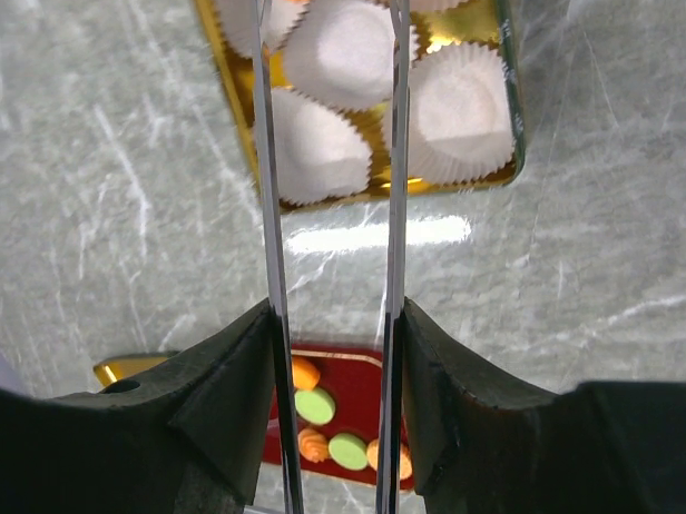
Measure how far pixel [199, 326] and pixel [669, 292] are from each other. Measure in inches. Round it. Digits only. 17
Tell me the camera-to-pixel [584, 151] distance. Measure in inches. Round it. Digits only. 10
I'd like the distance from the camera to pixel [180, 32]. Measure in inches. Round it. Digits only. 13
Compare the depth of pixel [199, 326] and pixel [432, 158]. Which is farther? pixel [199, 326]
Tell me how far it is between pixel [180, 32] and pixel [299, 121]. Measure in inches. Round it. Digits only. 5
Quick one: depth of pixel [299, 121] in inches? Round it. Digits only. 11
